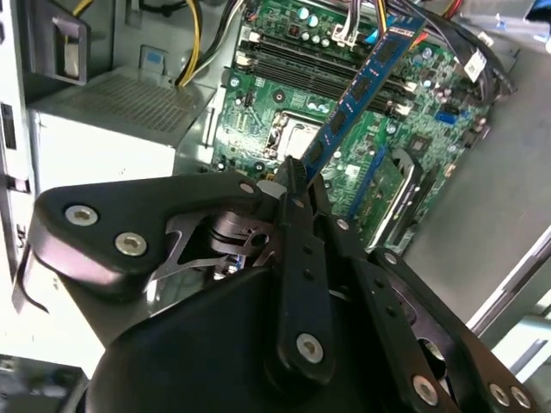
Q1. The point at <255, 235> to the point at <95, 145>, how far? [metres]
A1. Around 0.131 metres

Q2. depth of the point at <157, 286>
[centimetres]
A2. Around 28.5 centimetres

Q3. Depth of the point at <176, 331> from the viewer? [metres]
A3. Around 0.064 metres

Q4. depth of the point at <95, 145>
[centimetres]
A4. Around 19.6 centimetres

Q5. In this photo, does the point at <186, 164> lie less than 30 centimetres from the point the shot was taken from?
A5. Yes

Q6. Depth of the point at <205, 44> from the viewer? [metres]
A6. Around 0.301 metres

